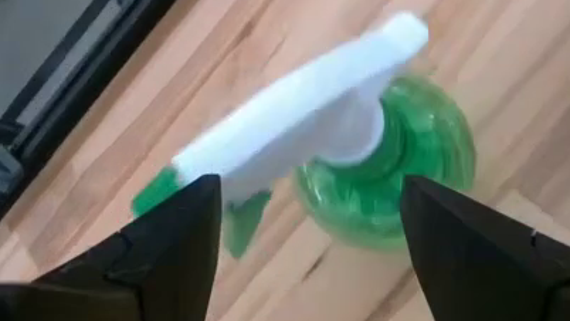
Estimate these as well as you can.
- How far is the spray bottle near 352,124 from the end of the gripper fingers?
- 3.3 centimeters from the fingertips.
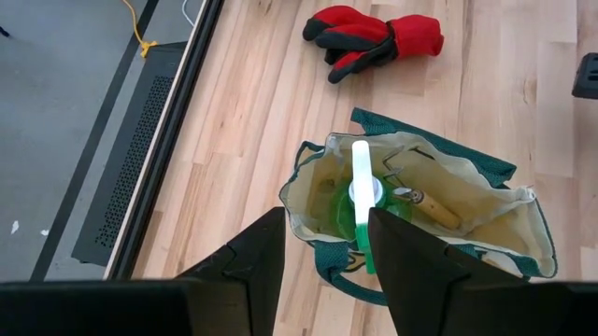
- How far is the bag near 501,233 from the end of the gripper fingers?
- 19.9 centimeters from the fingertips.
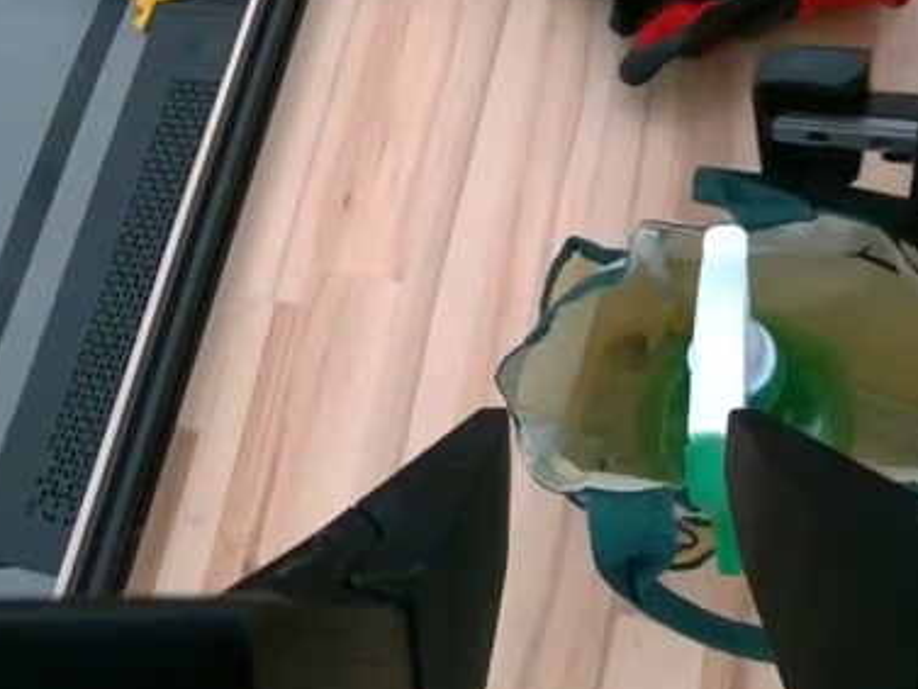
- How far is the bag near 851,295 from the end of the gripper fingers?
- 16.6 centimeters from the fingertips.
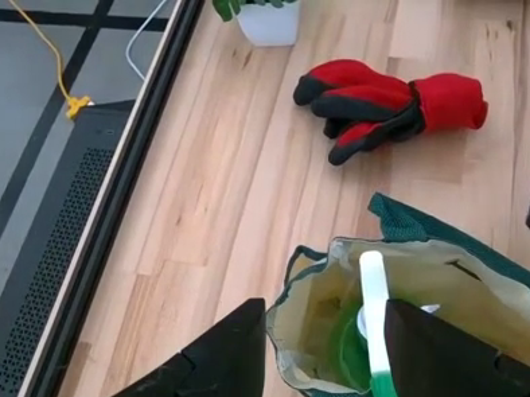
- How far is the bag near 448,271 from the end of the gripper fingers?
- 16.2 centimeters from the fingertips.
